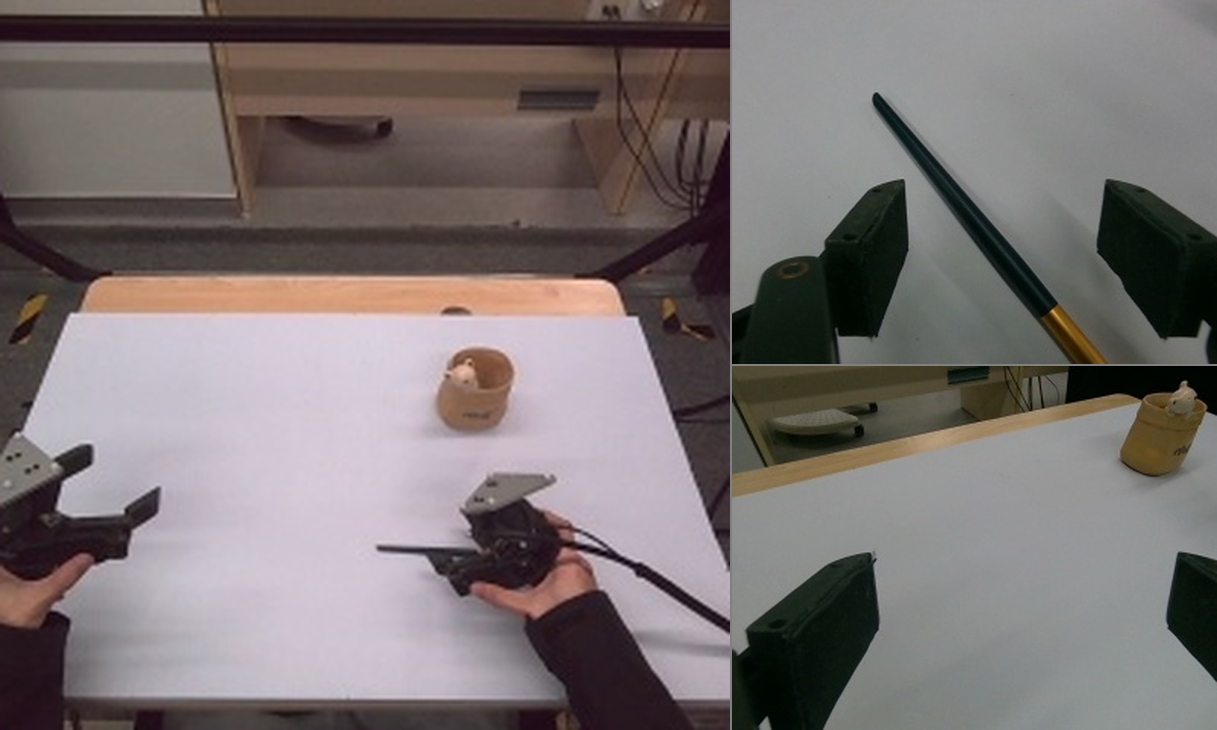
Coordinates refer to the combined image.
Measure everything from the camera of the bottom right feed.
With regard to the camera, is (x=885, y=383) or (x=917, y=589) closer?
(x=917, y=589)

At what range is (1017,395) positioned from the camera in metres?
1.623

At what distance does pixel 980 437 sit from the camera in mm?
509

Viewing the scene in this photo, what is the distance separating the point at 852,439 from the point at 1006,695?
1847 millimetres

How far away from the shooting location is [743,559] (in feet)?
0.948

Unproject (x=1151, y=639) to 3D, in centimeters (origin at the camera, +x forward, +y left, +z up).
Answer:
(23.2, -12.8, -6.7)

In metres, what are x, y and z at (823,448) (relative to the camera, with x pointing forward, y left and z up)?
(1.706, 0.773, 0.510)

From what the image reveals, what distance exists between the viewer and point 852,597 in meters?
0.080

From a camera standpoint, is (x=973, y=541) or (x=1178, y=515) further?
(x=1178, y=515)

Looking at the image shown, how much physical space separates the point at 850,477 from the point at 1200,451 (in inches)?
18.81

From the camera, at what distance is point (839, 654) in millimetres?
75

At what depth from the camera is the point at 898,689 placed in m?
0.206

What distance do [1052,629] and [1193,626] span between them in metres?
0.162

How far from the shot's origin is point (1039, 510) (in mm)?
346

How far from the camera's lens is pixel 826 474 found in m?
0.427

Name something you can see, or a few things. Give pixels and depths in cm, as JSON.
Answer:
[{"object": "cup", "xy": [1164, 436], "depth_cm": 36.7}]

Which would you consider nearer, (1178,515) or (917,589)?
(917,589)

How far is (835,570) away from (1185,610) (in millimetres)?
91
